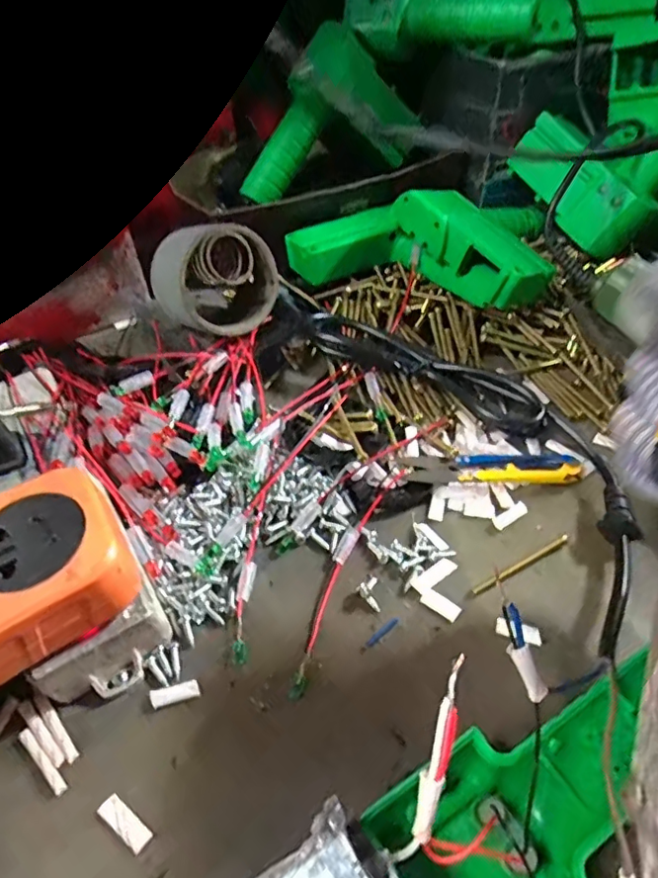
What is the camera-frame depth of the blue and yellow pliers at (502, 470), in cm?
30.2
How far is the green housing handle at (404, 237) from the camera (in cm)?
40.0
